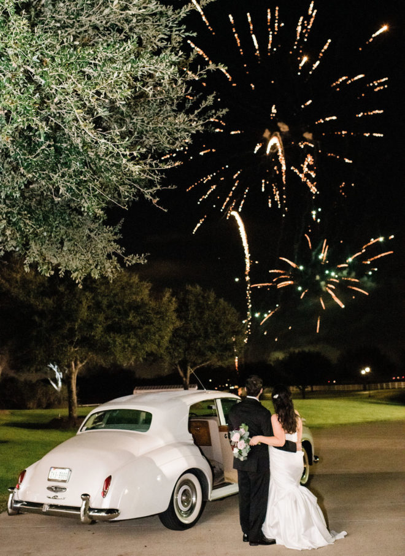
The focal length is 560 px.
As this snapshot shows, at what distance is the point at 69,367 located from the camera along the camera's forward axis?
28172 mm

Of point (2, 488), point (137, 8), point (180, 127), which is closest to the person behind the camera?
point (137, 8)

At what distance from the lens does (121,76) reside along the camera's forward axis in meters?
6.38

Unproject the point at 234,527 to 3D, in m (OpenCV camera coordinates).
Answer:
(0.40, 3.12, 6.96)

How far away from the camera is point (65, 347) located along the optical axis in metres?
25.5

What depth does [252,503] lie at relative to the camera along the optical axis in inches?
254

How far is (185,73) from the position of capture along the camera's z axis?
31.0 ft

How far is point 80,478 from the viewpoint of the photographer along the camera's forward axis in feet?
21.1

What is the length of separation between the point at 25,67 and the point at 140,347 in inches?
899

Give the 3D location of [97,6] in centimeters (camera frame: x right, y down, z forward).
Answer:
(-141, -364, 745)

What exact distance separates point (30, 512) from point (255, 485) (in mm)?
2710

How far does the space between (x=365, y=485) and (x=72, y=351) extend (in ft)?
59.8

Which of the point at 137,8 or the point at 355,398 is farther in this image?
the point at 355,398

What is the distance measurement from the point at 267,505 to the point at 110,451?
1.96m

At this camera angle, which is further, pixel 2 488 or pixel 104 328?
pixel 104 328

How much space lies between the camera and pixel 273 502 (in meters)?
6.43

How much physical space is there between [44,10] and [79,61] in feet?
5.98

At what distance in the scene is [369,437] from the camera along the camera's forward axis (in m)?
18.6

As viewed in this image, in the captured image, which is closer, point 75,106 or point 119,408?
point 75,106

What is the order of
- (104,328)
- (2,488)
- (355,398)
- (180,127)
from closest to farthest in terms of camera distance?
1. (180,127)
2. (2,488)
3. (104,328)
4. (355,398)

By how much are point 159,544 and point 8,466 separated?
31.0ft

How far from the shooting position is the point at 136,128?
29.6ft

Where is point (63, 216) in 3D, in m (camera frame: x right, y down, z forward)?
(-2.32, -1.03, 9.27)
